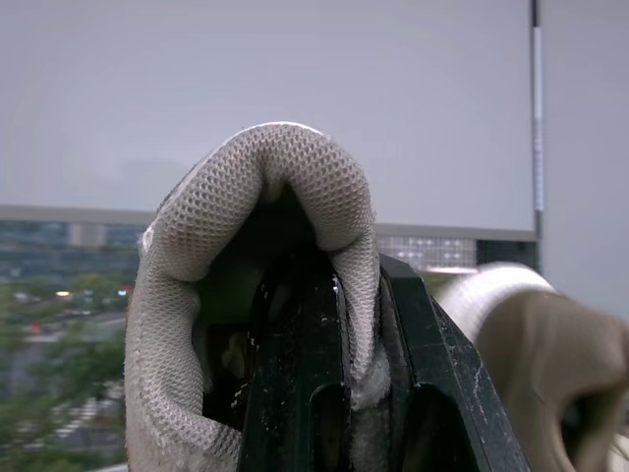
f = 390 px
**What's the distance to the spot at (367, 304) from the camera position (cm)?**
It's 7.1 centimetres away.

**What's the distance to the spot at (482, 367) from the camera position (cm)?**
It's 6.4 centimetres away.

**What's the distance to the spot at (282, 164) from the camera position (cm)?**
It's 6.8 centimetres away.

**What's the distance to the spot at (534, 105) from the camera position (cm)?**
It's 98.1 centimetres away.

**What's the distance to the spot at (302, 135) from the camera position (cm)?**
It's 6.8 centimetres away.

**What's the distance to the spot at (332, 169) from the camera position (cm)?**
It's 6.8 centimetres away.

